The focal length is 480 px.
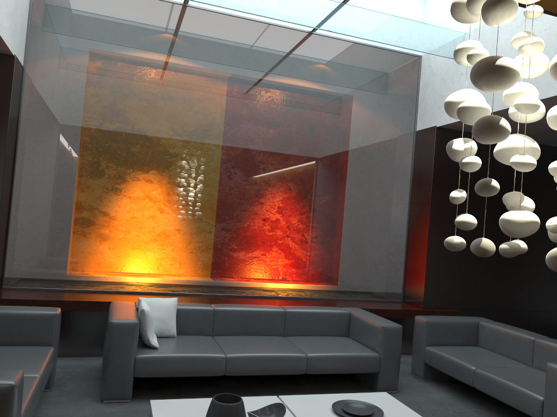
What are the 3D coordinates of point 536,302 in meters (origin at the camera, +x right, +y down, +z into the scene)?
(3.68, 1.35, 6.88)

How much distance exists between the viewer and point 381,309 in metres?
5.98

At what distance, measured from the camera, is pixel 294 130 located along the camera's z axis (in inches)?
246

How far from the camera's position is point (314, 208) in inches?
249

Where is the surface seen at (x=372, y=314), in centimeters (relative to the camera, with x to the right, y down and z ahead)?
(100, 113, 511)

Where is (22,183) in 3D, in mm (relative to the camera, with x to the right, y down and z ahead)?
(-2785, -275, 5250)

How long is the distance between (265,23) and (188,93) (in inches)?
53.8

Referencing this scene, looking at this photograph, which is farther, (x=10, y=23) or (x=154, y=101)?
(x=154, y=101)

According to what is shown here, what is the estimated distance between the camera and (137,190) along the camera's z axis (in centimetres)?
563

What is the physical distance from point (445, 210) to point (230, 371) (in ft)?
12.2

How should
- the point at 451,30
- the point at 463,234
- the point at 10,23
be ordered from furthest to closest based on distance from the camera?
the point at 463,234, the point at 451,30, the point at 10,23

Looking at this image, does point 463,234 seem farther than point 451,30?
Yes

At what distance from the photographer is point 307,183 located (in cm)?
630

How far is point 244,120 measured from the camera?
6.04 meters

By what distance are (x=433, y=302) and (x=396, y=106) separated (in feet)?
8.91

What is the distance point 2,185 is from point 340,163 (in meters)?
3.95

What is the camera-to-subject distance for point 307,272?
20.6 feet

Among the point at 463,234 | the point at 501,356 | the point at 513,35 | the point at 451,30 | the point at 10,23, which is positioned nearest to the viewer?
the point at 10,23

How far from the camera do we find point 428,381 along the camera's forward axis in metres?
5.14

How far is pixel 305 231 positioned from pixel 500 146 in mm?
4533

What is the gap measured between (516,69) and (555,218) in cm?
54

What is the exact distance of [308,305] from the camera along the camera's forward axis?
579 centimetres

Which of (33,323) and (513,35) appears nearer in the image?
(33,323)
